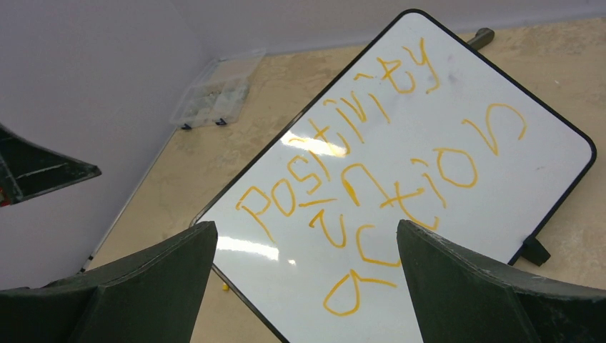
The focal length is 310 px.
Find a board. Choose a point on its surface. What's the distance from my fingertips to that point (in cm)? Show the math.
Where the fingertips would meet: pixel (304, 230), depth ≈ 14.8 cm
Board: pixel (426, 143), depth ≈ 37.3 cm
Ahead = object depth - fingertip depth = 37.3 - 14.8 = 22.5 cm
Right of the fingertips ≈ 14.3 cm
Down from the fingertips ≈ -6.5 cm
Distance = √(ahead² + right² + down²) = √(22.5² + 14.3² + (-6.5)²) = 27.4 cm
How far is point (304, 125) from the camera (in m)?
0.380
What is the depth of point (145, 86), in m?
0.819
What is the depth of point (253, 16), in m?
0.795
